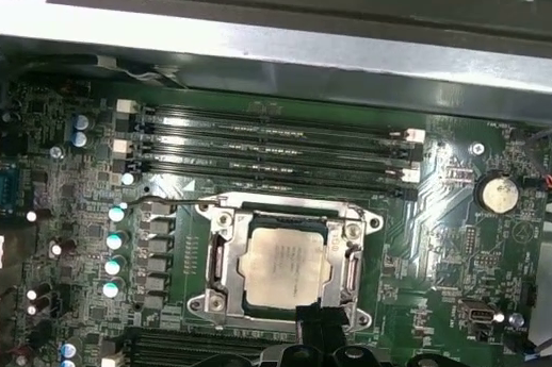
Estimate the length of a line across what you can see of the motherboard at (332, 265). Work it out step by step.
Real span: about 28.6 cm
Edge pixels: (29, 244), (534, 279)
Apparent span = sqrt((534 - 29)^2 + (279 - 244)^2) = 506 px
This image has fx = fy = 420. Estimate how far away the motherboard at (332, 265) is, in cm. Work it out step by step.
Depth = focal length * real span / apparent span = 420 * 28.6 / 506 = 23.7 cm
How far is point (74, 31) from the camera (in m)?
0.081
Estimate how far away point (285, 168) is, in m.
0.233
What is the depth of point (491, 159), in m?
0.236
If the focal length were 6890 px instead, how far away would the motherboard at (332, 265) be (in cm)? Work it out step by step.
Depth = focal length * real span / apparent span = 6890 * 28.6 / 506 = 389.4 cm
